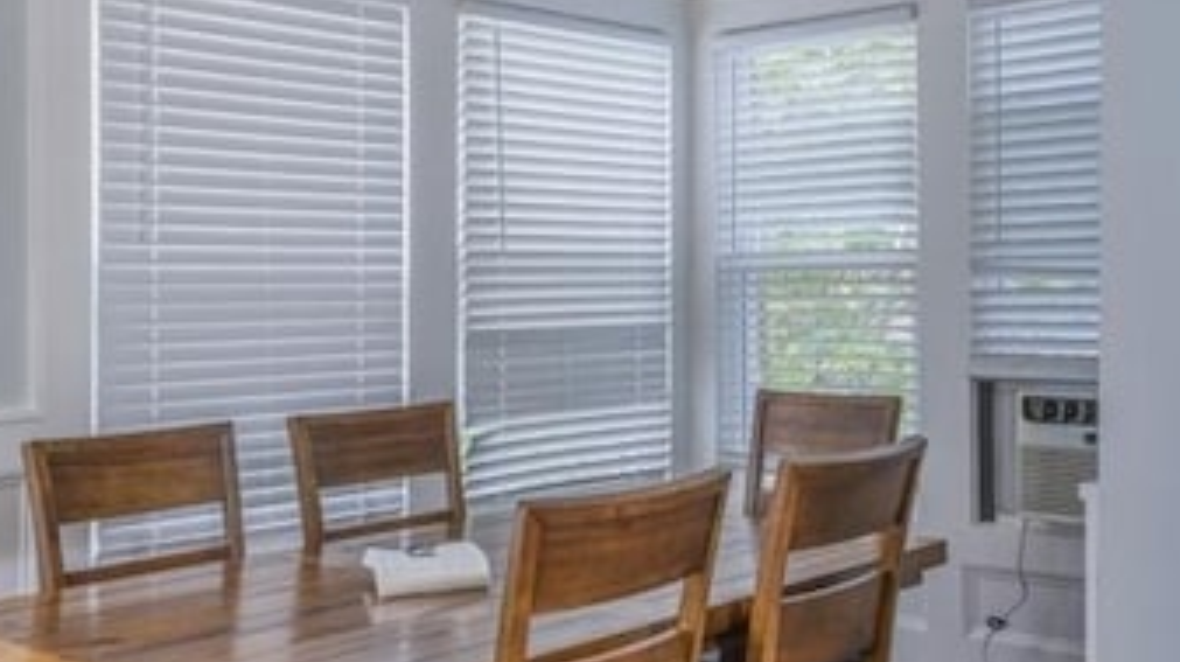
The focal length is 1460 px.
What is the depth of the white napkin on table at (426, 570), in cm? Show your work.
Endpoints: (369, 574), (490, 564)
Real span ≈ 20.9 cm
Apparent span = √((490 − 369)² + (574 − 564)²) = 121 px
Distance from the camera = focal length × real span / apparent span = 1460 × 20.9 / 121 = 252.2 cm
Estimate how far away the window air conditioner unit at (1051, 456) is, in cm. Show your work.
Endpoints: (1059, 391), (1055, 521)
Real span ≈ 36.4 cm
Apparent span = √((1059 − 1055)² + (521 − 391)²) = 130 px
Distance from the camera = focal length × real span / apparent span = 1460 × 36.4 / 130 = 408.8 cm
